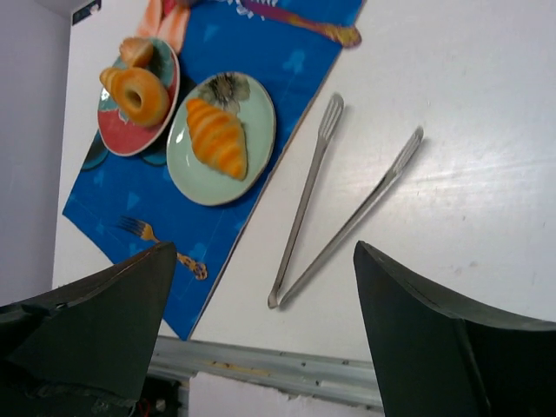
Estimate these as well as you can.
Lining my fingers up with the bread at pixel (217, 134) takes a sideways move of 7.7 centimetres to the left.
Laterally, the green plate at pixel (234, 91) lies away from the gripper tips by 6.0 centimetres to the left.
